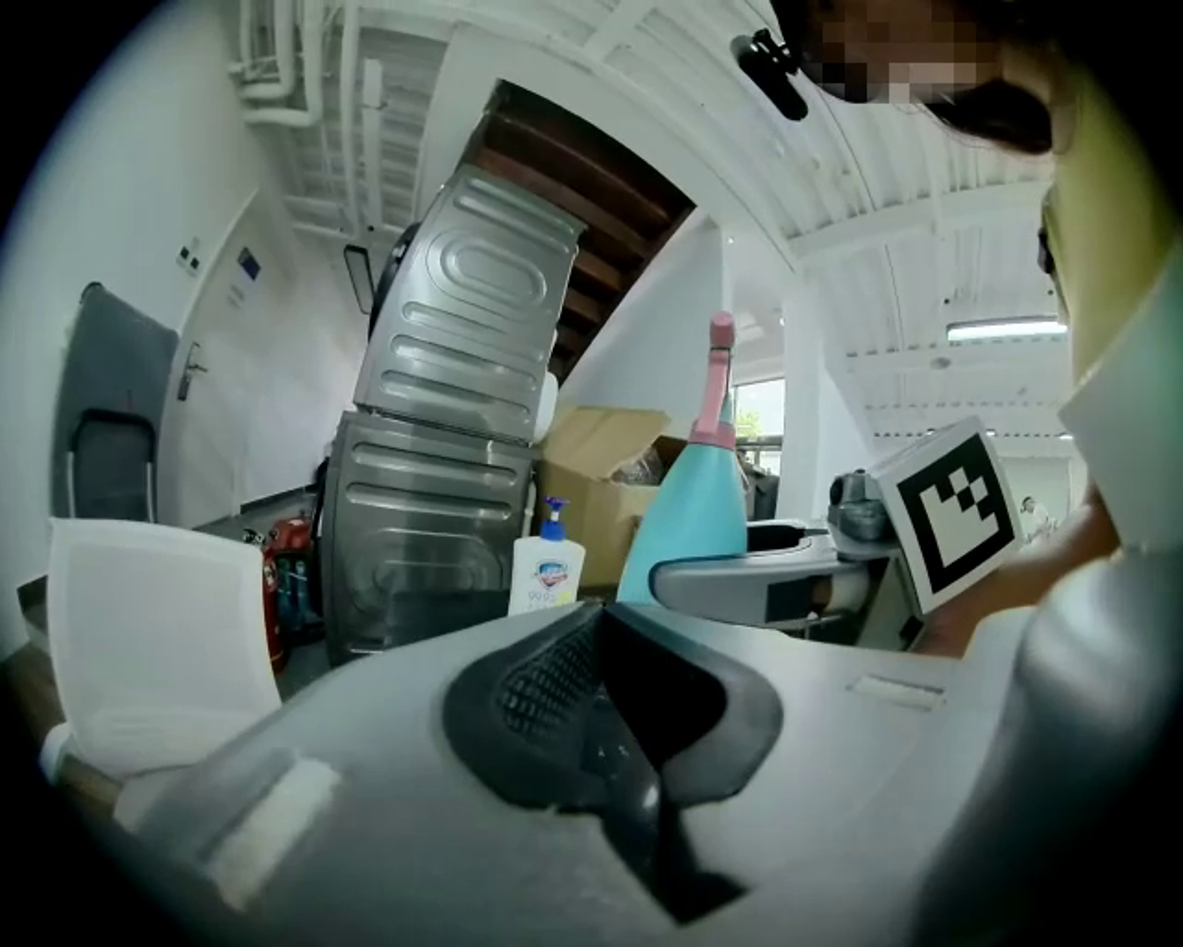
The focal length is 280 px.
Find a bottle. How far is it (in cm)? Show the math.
Pixel: (548, 563)
Endpoints: (515, 555), (583, 560)
Apparent size = √((583 - 515)² + (560 - 555)²) = 68 px
True size ≈ 8.7 cm
Distance from the camera = focal length × true size / apparent size = 280 × 8.7 / 68 = 35.8 cm
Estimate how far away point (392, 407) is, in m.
0.563
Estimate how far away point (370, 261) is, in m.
1.723
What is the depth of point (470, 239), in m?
0.612
